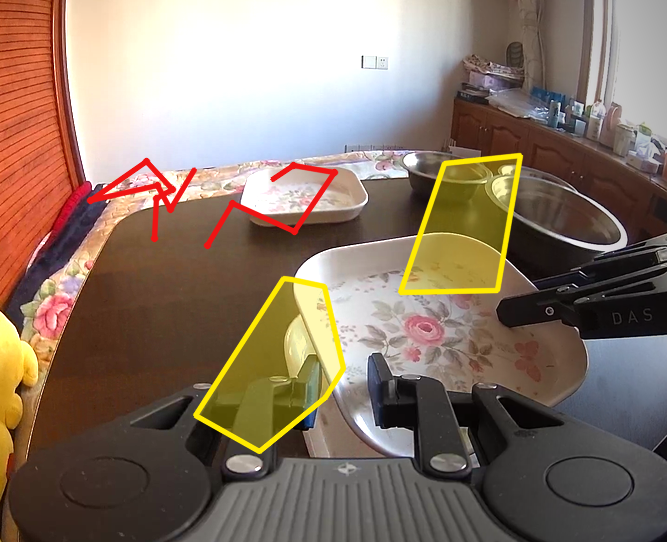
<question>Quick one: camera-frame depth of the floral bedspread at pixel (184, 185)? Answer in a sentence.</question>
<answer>The camera is 1.149m from the floral bedspread at pixel (184, 185).</answer>
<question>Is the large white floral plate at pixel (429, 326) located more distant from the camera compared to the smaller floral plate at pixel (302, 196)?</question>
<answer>Nope</answer>
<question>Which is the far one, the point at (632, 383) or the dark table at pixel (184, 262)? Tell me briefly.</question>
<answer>Probably the dark table at pixel (184, 262).</answer>
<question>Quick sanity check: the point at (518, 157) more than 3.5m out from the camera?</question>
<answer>Nope</answer>
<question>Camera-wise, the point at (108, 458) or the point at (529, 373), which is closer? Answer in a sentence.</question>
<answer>The point at (108, 458) is closer to the camera.</answer>
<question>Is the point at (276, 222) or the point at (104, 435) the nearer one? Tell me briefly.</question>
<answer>The point at (104, 435), it seems.</answer>
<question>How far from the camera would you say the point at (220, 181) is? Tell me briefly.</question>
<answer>About 1.174m from the camera.</answer>
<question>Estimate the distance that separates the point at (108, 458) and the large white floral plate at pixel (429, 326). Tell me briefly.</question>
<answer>Around 0.165m, point to point.</answer>
